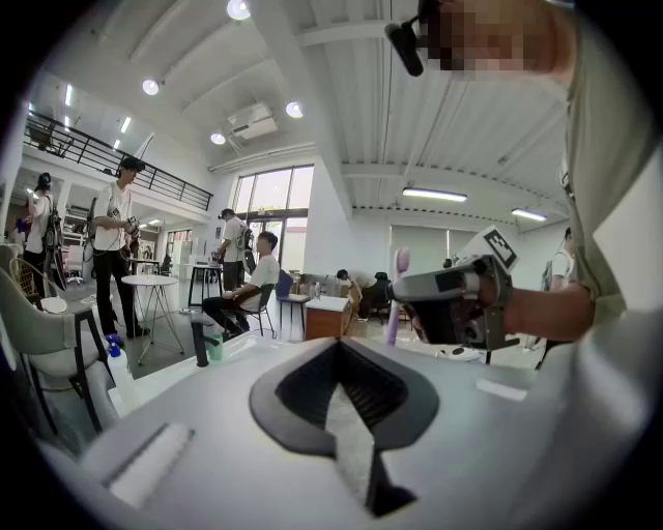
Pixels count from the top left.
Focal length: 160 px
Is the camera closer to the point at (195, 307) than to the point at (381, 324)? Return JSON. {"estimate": true}
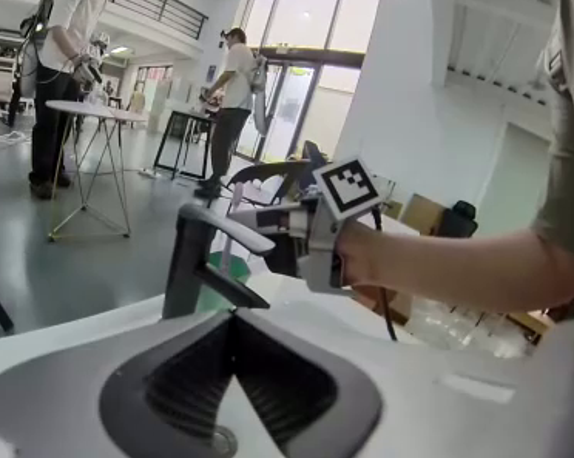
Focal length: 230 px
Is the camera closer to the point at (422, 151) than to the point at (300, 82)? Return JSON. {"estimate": true}
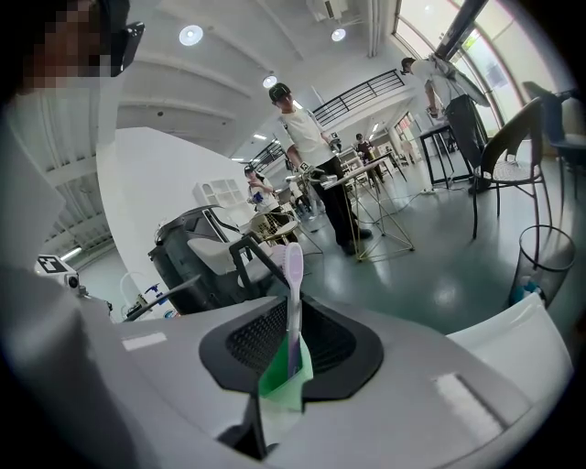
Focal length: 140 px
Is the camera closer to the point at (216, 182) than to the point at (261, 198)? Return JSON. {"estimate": false}
